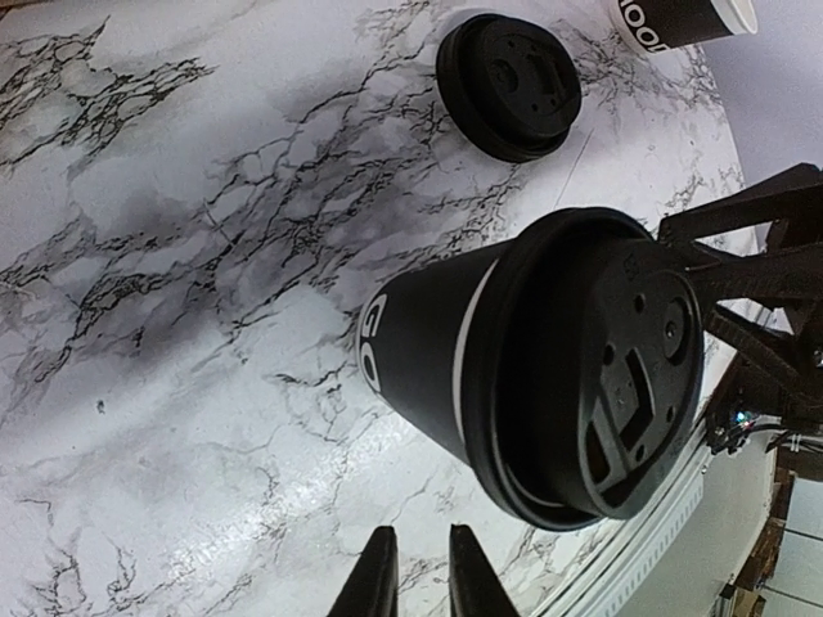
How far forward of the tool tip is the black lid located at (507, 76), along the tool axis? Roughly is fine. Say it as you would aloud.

Seventeen centimetres.

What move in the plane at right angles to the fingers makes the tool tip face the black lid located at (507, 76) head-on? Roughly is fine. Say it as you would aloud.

Right by four centimetres / up by twelve centimetres.

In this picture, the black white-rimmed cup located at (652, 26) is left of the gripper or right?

Right.

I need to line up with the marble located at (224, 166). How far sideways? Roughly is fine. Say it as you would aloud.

Left by eight centimetres.

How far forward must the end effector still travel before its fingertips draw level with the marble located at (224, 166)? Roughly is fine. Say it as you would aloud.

Ten centimetres.

